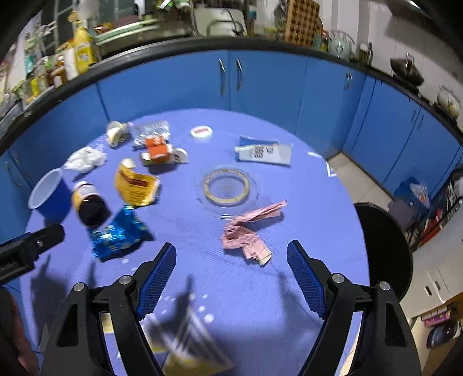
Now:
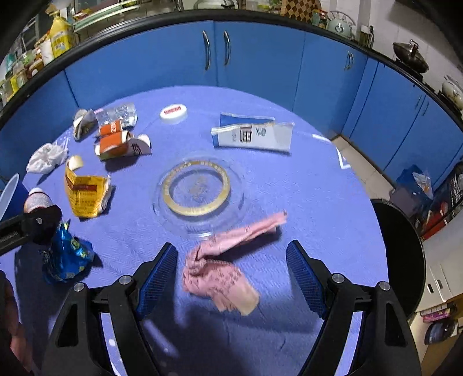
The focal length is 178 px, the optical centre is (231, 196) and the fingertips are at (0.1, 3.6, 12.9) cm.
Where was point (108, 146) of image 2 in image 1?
[155, 154]
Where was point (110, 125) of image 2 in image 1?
[154, 138]
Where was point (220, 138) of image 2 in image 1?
[241, 154]
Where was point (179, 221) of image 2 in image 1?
[217, 207]
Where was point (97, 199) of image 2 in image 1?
[147, 192]
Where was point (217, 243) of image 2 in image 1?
[245, 215]
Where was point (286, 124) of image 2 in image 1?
[287, 145]
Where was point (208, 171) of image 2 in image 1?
[233, 177]
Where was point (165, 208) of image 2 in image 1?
[205, 199]
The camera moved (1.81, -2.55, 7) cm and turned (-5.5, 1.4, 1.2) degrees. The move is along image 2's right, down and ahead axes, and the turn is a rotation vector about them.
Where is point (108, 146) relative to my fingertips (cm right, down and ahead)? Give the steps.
Match in image 1: (155, 154)
Lens distortion: too large to triangulate
Estimated depth ≈ 14.6 cm
Right of the camera ≈ -12.7 cm
Down from the camera ≈ -5.2 cm
From the fingertips = (right, down, depth) − fingertips = (-12.7, -5.2, 14.6) − (0.1, 3.6, 12.9) = (-12.8, -8.8, 1.7) cm
If I closed now, would that point be between the fingertips? no
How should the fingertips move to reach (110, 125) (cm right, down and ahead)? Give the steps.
Match in image 1: (154, 138)
Lens distortion: too large to triangulate
Estimated depth ≈ 16.4 cm
Right of the camera ≈ -14.5 cm
Down from the camera ≈ -8.6 cm
From the fingertips = (right, down, depth) − fingertips = (-14.5, -8.6, 16.4) − (0.1, 3.6, 12.9) = (-14.6, -12.2, 3.5) cm
If I closed now, would that point be between the fingertips? no
